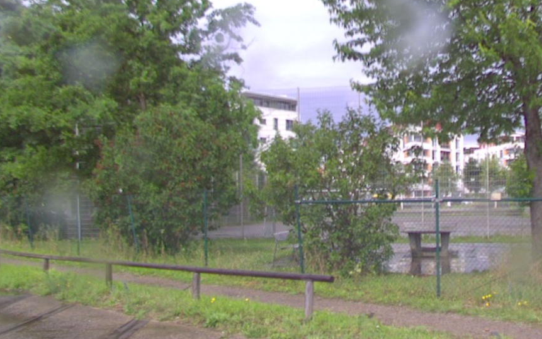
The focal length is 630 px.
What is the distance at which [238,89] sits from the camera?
2273 cm

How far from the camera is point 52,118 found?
23.0 m

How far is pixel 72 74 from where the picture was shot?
2281cm

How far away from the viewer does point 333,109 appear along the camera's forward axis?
83.6 feet

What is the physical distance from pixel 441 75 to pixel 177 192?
7.46 m

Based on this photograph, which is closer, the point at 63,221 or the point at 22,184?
the point at 22,184

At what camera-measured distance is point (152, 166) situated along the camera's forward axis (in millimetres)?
17472

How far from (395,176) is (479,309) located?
168 inches

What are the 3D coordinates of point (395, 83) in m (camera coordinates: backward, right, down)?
(-13.20, 2.66, -1.77)

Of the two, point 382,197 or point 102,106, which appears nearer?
point 382,197

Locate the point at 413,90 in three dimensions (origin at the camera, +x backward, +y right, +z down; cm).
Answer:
(-1295, 299, -161)

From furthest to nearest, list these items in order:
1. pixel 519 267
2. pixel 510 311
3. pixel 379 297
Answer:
pixel 519 267, pixel 379 297, pixel 510 311

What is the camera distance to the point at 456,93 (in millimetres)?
11731

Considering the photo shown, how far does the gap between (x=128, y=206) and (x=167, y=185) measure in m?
1.15

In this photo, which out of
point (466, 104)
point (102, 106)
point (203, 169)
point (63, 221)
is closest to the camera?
point (466, 104)

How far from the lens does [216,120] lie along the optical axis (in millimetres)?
20704

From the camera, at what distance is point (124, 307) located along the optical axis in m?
9.72

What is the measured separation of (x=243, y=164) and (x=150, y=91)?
5.30m

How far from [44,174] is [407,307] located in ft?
58.8

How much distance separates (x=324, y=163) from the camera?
1231cm

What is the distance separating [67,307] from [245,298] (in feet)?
9.39

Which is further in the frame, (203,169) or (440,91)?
(203,169)

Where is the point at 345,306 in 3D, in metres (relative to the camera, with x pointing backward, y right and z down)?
(-9.48, 1.16, 2.04)
